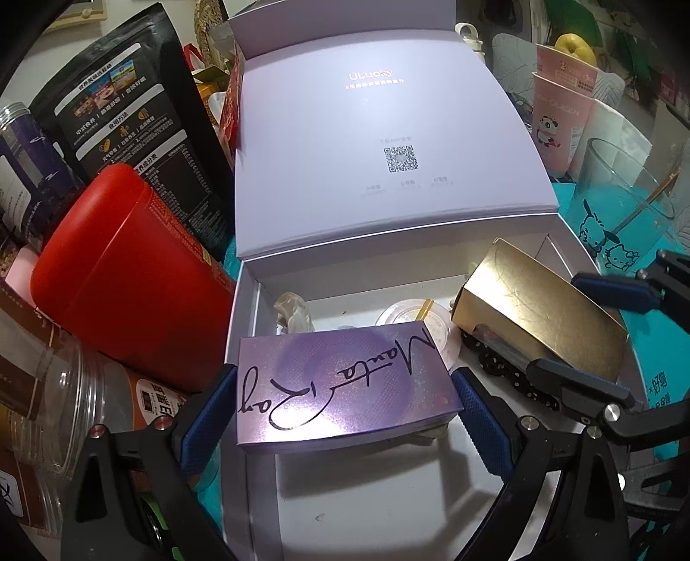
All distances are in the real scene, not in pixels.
(1) Estimate the distance that separates the point at column 338, row 306 and the point at column 307, row 485. A rough figure will do.
Solution: roughly 0.12 metres
(2) What's the depth to the point at column 451, row 497? A rough figure will do.
Solution: Approximately 0.11 metres.
(3) What distance separates the point at column 350, row 302 from the point at column 468, row 203? A rough figure will do.
Solution: 0.10 metres or so.
(4) Who is nearer to the camera, the point at column 338, row 306 or the point at column 527, row 445?
Solution: The point at column 527, row 445, I think.
(5) Which is further off, the point at column 350, row 302 or the point at column 229, row 377?
Solution: The farther one is the point at column 350, row 302.
